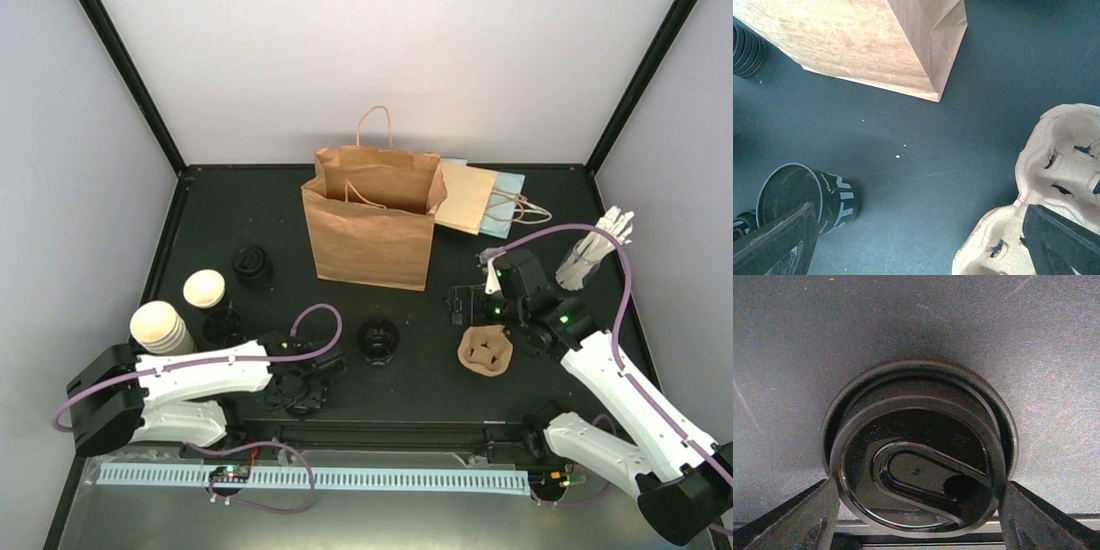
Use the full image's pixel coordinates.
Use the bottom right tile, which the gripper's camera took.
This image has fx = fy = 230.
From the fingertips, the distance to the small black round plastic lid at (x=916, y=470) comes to 1.0 cm.
